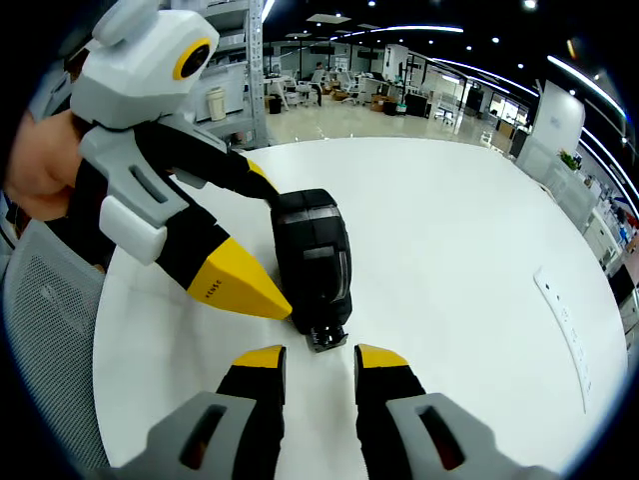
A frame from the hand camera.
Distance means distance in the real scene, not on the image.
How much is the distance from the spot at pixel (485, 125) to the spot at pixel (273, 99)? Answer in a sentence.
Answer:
Between the spot at pixel (485, 125) and the spot at pixel (273, 99), the distance is 201.9 inches.
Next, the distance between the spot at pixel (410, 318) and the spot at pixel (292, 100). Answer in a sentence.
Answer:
The vector from the spot at pixel (410, 318) to the spot at pixel (292, 100) has a length of 178.1 inches.
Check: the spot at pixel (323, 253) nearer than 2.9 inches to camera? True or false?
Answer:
false
